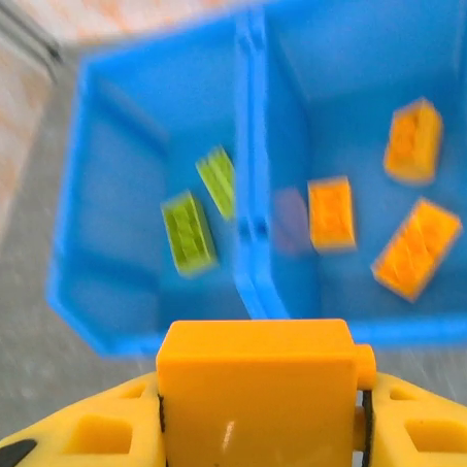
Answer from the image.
For the lime green brick at column 190, row 236 to get to the bright blue rectangular plastic bin at column 336, row 64, it must be dragged across the image to the right.
Since the lime green brick at column 190, row 236 won't move, the orange brick at column 417, row 249 must go to the left in the image to meet it.
Along the image's vertical axis, the bright blue rectangular plastic bin at column 336, row 64 is displaced from the lime green brick at column 190, row 236 in this direction: up.
